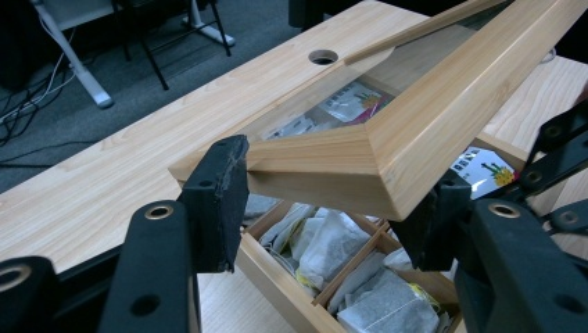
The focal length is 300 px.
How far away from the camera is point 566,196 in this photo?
310 mm

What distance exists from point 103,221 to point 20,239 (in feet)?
0.258

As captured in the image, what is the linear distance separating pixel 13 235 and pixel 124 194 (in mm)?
107

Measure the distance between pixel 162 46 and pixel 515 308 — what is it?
2186 mm

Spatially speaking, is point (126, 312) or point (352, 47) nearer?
point (126, 312)

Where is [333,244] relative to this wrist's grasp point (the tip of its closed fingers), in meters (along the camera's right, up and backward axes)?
(0.019, -0.055, -0.109)

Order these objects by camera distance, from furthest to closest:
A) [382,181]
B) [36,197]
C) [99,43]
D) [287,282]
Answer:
[99,43], [36,197], [287,282], [382,181]

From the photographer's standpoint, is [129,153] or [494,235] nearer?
[494,235]

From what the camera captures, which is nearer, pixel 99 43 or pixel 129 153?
pixel 129 153

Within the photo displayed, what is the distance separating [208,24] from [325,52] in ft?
5.856

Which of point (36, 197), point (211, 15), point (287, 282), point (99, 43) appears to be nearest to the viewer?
point (287, 282)

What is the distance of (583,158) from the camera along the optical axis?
131mm

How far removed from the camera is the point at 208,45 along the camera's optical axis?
189.7cm

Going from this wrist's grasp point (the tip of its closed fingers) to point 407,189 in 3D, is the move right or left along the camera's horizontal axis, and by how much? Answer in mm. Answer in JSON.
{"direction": "right", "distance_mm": 19}

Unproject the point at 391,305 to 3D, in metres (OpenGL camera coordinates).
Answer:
(0.063, -0.090, -0.194)

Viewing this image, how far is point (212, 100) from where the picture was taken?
17.21 inches

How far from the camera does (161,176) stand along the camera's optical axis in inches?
13.68

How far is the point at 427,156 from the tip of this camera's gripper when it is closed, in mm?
41

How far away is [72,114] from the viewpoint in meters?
1.493

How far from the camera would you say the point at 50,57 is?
1724 mm

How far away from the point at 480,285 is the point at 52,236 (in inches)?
14.62

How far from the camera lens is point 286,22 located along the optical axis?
2.069m

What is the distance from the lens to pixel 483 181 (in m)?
0.247

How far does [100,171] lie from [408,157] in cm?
38.1

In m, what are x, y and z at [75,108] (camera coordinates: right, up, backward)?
(-1.114, 0.295, -1.520)

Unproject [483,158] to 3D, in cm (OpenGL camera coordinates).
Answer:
(16.4, 0.7, -26.0)

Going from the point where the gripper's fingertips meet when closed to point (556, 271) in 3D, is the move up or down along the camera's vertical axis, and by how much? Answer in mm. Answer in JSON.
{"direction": "down", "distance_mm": 17}
